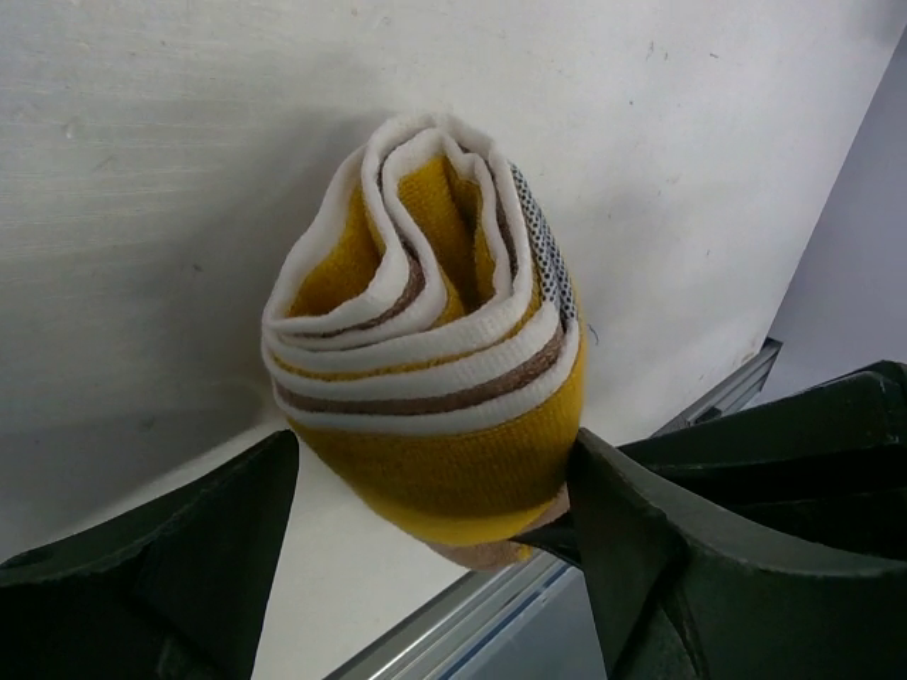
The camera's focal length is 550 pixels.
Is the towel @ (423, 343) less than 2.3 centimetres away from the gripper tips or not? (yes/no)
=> No
